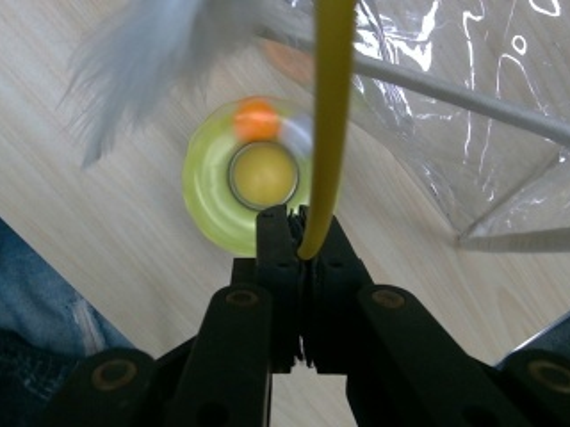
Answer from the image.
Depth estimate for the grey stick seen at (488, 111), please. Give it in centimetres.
28.5 centimetres
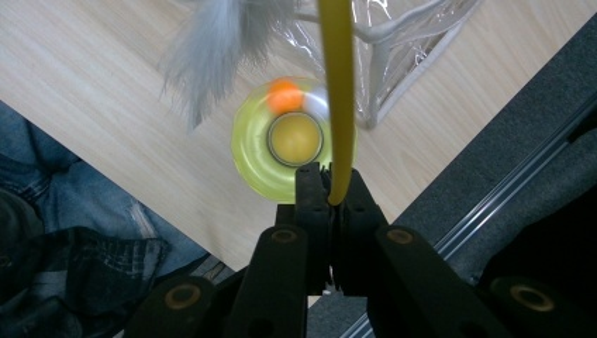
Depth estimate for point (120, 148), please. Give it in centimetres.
34.1 centimetres
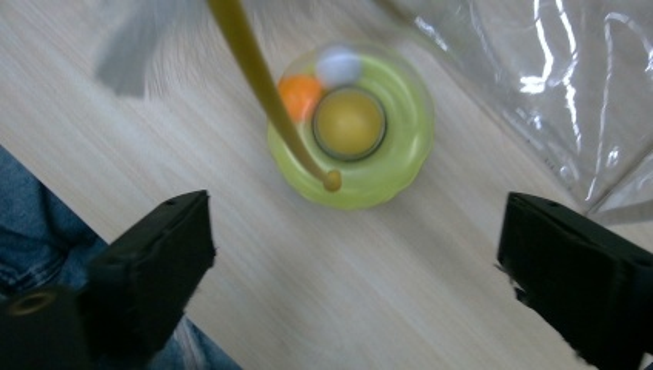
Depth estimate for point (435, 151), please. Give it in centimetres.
22.4 centimetres
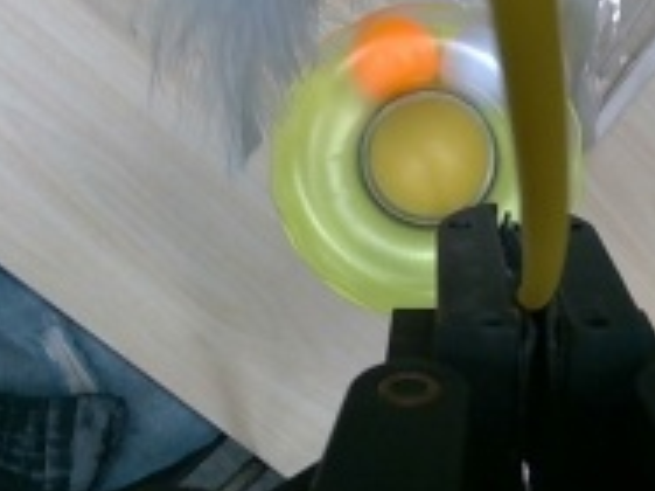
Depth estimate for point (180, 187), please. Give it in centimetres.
40.5 centimetres
